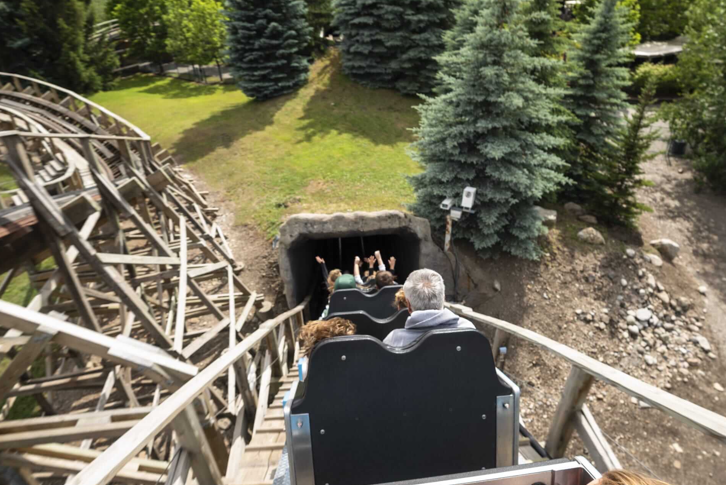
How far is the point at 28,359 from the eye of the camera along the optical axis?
3268 millimetres

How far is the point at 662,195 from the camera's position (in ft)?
41.6

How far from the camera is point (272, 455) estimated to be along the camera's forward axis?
11.0ft

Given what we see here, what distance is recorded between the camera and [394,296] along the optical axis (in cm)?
493

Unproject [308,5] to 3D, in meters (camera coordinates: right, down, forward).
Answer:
(-2.80, -12.27, 19.72)

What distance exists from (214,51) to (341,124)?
14.0 metres

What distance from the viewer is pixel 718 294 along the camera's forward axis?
931 centimetres

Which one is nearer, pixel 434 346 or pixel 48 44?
pixel 434 346

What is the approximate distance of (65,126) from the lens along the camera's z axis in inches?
397

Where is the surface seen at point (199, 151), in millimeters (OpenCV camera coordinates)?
(-6161, -3490, 14978)

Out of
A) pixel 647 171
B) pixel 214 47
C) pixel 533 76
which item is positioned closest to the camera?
pixel 533 76

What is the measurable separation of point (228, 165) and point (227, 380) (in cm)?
912

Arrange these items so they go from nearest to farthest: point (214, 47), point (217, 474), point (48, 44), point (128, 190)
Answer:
point (217, 474)
point (128, 190)
point (48, 44)
point (214, 47)

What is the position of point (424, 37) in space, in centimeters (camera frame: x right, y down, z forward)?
(264, -869, 1610)

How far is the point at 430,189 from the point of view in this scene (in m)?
8.78

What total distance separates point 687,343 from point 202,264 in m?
10.1

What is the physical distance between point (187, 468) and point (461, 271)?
7.41m

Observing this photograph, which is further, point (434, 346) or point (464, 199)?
point (464, 199)

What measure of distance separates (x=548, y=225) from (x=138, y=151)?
979 cm

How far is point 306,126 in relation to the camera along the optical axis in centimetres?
1585

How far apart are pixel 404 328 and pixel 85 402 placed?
6.55m

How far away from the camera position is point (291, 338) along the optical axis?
7.18 meters

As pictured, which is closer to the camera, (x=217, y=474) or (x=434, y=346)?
(x=434, y=346)
